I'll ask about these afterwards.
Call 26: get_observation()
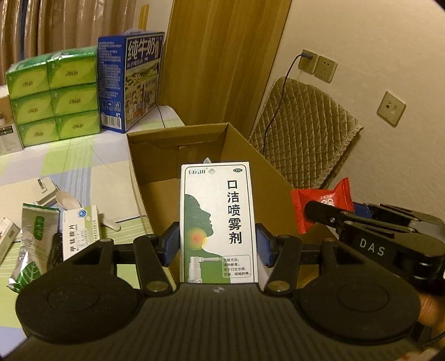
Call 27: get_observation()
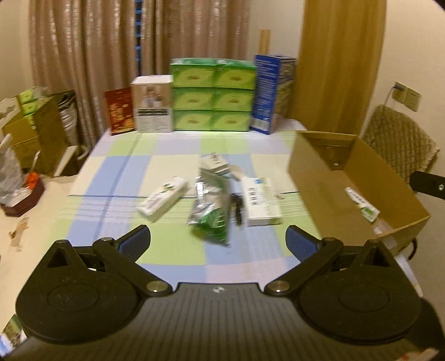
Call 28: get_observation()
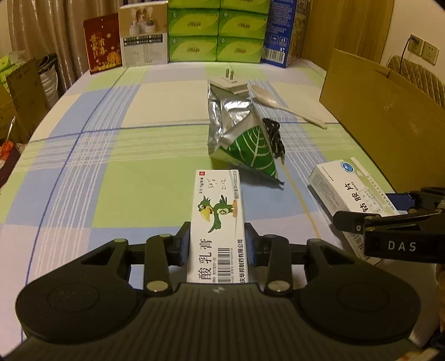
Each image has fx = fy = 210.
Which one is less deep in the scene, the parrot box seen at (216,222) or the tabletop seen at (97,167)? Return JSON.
{"value": "parrot box"}
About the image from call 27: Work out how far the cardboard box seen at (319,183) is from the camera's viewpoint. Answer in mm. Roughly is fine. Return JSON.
{"value_mm": 397}
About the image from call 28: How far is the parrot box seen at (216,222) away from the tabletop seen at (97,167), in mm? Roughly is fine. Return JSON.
{"value_mm": 180}
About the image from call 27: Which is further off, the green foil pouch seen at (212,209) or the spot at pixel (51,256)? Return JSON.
{"value": "green foil pouch seen at (212,209)"}
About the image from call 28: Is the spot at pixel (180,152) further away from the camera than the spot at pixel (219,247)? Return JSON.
{"value": true}
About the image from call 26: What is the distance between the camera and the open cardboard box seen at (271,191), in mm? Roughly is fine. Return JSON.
{"value_mm": 353}
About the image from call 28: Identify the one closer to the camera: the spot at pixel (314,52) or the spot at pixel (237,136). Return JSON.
{"value": "spot at pixel (237,136)"}
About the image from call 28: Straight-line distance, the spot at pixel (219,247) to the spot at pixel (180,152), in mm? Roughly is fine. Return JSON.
{"value_mm": 157}
